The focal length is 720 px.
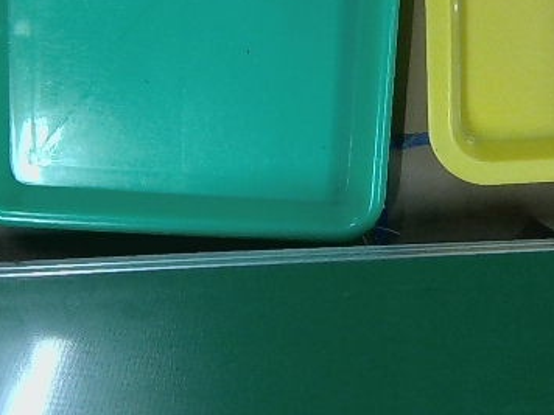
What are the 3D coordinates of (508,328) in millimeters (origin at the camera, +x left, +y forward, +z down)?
(-129, 400, 68)

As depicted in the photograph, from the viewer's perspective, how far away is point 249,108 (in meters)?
0.447

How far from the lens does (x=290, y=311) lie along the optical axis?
1.326ft

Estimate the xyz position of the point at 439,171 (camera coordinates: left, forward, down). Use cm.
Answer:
(-10.3, 45.3, -2.3)

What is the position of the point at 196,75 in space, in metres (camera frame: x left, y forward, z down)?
(0.049, 0.444, -0.081)

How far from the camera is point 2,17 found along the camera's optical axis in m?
0.438

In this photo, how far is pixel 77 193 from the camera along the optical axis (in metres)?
0.458

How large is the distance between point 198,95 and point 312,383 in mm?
184

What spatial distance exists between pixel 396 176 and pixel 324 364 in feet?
0.415

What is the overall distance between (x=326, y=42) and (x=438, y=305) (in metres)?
0.170

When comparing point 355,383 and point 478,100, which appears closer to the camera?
point 355,383

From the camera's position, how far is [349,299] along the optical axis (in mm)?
401

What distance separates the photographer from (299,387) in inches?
16.25

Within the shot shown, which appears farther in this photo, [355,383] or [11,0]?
[11,0]

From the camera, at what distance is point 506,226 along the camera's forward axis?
0.459 metres

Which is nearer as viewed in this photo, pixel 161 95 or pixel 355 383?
pixel 355 383

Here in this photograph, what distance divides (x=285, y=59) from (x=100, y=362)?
20.5cm

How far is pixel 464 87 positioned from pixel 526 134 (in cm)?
5.0

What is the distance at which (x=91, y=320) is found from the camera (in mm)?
411

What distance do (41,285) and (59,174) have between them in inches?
3.21

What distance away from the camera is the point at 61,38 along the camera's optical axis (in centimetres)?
44.3
